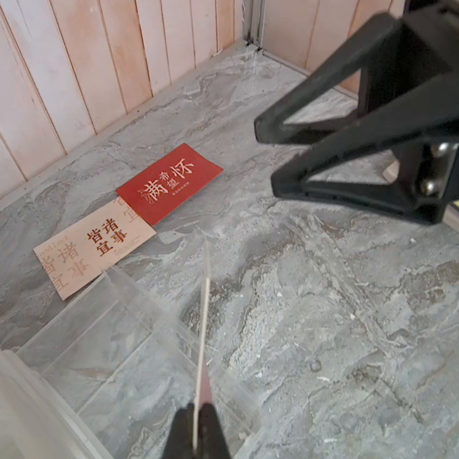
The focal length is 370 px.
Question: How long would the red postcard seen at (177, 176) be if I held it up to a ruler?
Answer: 5.2 in

